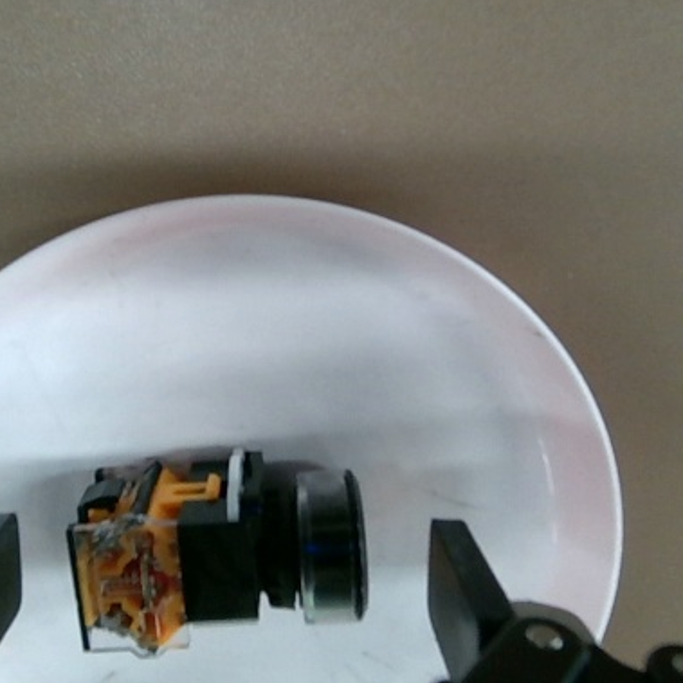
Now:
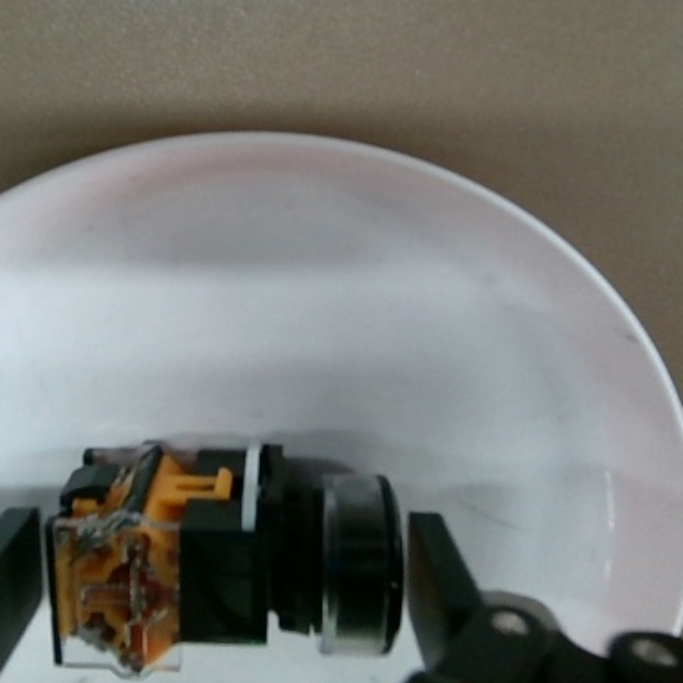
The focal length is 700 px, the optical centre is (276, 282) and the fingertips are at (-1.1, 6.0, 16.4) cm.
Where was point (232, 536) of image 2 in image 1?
[220, 527]
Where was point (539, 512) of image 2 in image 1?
[490, 492]
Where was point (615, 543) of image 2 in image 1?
[557, 511]
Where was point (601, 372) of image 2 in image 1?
[522, 366]
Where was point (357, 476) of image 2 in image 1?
[326, 472]
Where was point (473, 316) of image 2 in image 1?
[411, 328]
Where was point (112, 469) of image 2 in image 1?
[120, 483]
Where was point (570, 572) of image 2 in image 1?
[524, 541]
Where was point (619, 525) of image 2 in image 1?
[558, 495]
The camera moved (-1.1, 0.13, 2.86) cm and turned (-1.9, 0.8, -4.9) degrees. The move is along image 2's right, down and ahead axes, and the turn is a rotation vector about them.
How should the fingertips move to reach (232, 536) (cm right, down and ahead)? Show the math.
In image 1: (220, 527)
Lens distortion: small
Corrected for the turn = (220, 527) rotated by (1.9, -0.8, 4.9) degrees = (191, 496)
Shift in x = 191 - 232 = -41 px
Pixels from centre = 191 - 276 = -85 px
Depth = (focal length × move right - pixels from centre × move ahead) / shift = (700 × (-1.1) - (-85) × 2.86) / (-41) = (-770 - (-243.1)) / (-41) = -526.9 / (-41) = 12.9 cm
Right of the camera = (x - centre x) × depth / focal length = (232 - 276) × 12.9 / 700 = -0.8 cm
Down from the camera = (y - centre y) × depth / focal length = (536 - 282) × 12.9 / 700 = 4.7 cm
Offset = (right, down, depth) - fingertips = (-0.8, 4.7, 12.9) - (-1.1, 6.0, 16.4) = (0.3, -1.3, -3.5) cm
Is that point where the fingertips would close? maybe
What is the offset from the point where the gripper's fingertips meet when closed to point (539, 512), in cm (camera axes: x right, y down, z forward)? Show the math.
In image 1: (490, 492)
Lens distortion: small
Corrected for the turn = (490, 492) rotated by (1.9, -0.8, 4.9) degrees = (460, 483)
Shift in x = 460 - 539 = -79 px
Pixels from centre = 460 - 276 = 184 px
Depth = (focal length × move right - pixels from centre × move ahead) / shift = (700 × (-1.1) - 184 × 2.86) / (-79) = (-770 - 526.24) / (-79) = -1296.24 / (-79) = 16.4 cm
Right of the camera = (x - centre x) × depth / focal length = (539 - 276) × 16.4 / 700 = 6.2 cm
Down from the camera = (y - centre y) × depth / focal length = (512 - 282) × 16.4 / 700 = 5.4 cm
Offset = (right, down, depth) - fingertips = (6.2, 5.4, 16.4) - (-1.1, 6.0, 16.4) = (7.3, -0.6, 0.0) cm
Is that point where the fingertips would close? no
